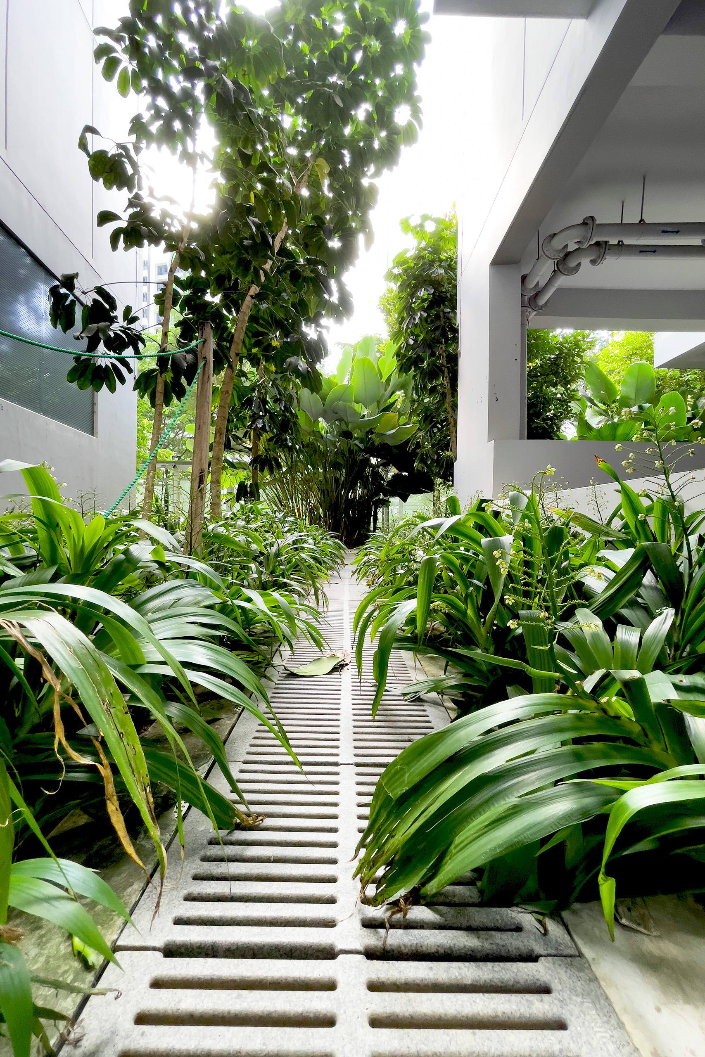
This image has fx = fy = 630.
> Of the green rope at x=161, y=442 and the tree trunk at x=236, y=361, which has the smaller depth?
the green rope
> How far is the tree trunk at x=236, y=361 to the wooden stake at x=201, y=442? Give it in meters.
around 0.78 m
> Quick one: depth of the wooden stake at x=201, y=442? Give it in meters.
around 3.64 m
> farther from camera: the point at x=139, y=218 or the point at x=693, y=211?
the point at x=693, y=211
